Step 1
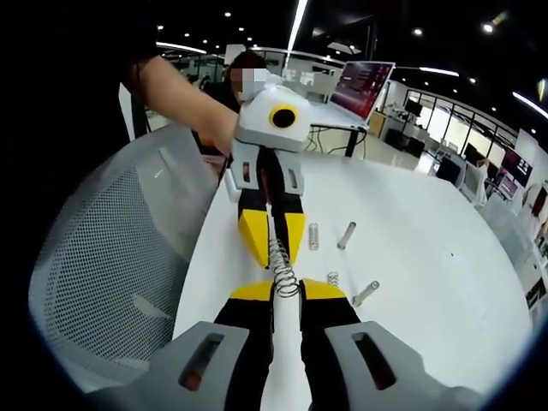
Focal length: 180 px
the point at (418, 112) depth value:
3317 millimeters
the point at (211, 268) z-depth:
239 millimeters
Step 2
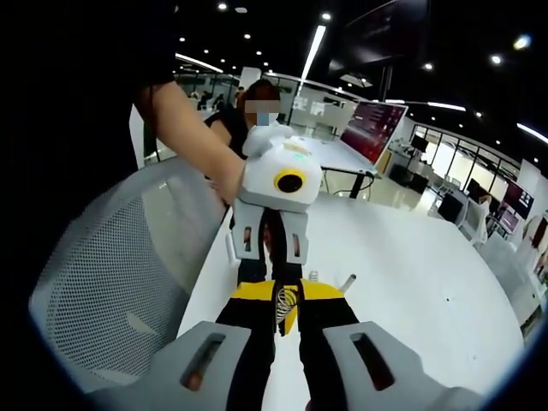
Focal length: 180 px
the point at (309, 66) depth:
4207 millimeters
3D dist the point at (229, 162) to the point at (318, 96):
5745 millimeters
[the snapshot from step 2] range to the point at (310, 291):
91 millimeters
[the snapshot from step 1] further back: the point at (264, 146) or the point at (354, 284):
the point at (354, 284)
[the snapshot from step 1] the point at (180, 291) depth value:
222 millimeters
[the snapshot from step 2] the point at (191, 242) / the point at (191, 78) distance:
6223 millimeters
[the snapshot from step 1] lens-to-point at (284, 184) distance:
186 millimeters
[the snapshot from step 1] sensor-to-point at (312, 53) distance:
4066 millimeters
